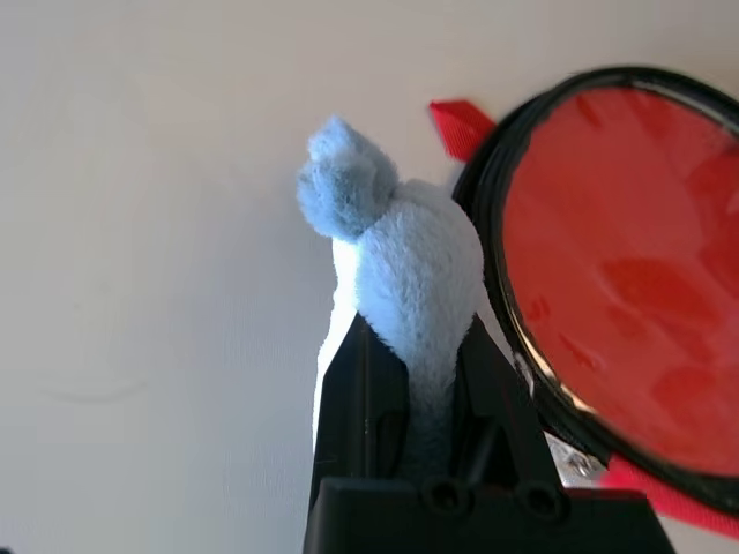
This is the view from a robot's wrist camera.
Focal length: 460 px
<question>What is the depth value of pixel (438, 107)? I need it in inches. Format: JSON</question>
<answer>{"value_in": 7.8}</answer>
<question>Ranking pixel (665, 479) and pixel (732, 121) by distance from the camera, which comes out farther? Format: JSON</question>
<answer>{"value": "pixel (732, 121)"}</answer>
<question>distance pixel (452, 126) and pixel (529, 102)
I need it in inches. Format: JSON</question>
<answer>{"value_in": 1.5}</answer>
<question>How far from the camera would you say pixel (529, 102) is? I need it in inches. Format: JSON</question>
<answer>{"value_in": 8.0}</answer>
<question>Depth reading at pixel (452, 126)? I need it in inches. Format: JSON</question>
<answer>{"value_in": 7.7}</answer>
